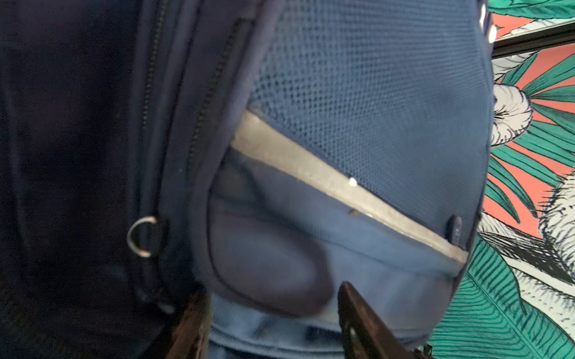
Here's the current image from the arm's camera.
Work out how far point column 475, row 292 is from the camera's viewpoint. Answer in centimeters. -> The camera is 56.9 centimeters from point column 475, row 292.
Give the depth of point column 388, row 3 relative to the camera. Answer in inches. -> Maybe 2.9 inches.
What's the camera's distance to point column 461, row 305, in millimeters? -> Point column 461, row 305 sits about 583 millimeters away.
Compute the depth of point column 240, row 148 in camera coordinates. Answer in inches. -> Roughly 2.4 inches.
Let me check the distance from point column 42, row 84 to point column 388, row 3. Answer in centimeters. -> 11.0 centimeters
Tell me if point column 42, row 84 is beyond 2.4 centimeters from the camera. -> Yes
